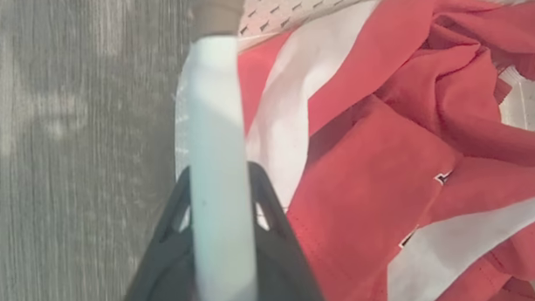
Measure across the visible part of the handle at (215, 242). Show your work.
Physical size ≈ 1.0 cm
Edges: (193, 244), (254, 241)
Apparent size = √((254 - 193)² + (244 - 241)²) = 61 px
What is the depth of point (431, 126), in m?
0.212
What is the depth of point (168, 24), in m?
0.232
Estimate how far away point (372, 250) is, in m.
0.197
